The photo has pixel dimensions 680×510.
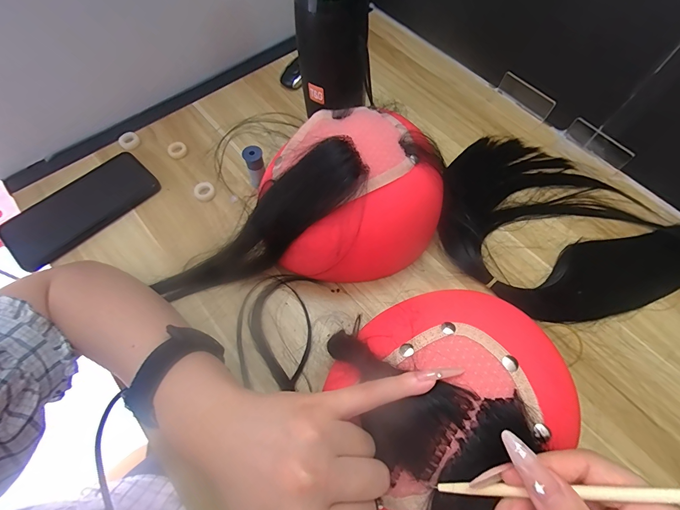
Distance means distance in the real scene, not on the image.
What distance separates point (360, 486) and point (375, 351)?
79 millimetres

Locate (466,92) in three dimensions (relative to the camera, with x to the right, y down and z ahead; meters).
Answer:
(0.188, -0.243, 0.498)

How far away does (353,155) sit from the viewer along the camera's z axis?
267 millimetres

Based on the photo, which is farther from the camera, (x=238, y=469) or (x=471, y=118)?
(x=471, y=118)

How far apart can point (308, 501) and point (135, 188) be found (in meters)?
0.419

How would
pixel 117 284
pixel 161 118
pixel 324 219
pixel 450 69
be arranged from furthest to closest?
pixel 450 69
pixel 161 118
pixel 117 284
pixel 324 219

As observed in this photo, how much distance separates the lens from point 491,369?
0.669 ft

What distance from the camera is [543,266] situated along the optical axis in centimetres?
37.1

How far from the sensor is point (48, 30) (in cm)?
23.3

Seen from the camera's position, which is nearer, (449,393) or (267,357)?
(449,393)

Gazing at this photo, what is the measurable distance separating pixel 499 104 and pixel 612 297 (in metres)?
0.298

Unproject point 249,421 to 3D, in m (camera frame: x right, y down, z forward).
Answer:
(-0.054, 0.098, 0.198)

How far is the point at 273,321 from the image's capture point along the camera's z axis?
33.9 centimetres

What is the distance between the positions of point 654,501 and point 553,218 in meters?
0.313

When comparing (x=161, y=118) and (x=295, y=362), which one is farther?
(x=161, y=118)

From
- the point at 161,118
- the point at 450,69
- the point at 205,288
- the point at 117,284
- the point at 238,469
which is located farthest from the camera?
the point at 450,69

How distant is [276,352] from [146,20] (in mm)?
343

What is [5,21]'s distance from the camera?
19.5 centimetres

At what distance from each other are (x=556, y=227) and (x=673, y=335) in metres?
0.153

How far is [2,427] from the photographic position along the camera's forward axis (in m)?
0.194

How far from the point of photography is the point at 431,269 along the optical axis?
1.189ft

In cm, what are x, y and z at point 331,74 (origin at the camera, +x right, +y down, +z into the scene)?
(-0.8, -17.7, 32.8)

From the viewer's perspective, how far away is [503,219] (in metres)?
0.397
